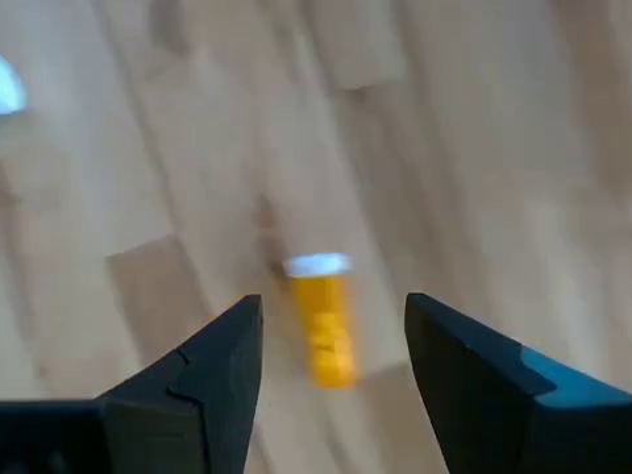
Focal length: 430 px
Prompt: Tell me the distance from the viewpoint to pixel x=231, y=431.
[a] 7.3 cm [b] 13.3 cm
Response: a

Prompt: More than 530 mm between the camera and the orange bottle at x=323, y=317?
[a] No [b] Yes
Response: a

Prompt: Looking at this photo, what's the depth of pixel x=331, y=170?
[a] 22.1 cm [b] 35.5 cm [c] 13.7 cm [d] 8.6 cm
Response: a

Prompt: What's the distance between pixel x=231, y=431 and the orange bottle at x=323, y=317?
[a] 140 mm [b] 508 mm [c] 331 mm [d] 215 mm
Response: a

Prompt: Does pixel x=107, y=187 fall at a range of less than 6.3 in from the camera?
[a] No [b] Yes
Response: a

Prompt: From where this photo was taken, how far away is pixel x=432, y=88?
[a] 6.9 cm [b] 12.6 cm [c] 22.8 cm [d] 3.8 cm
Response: c

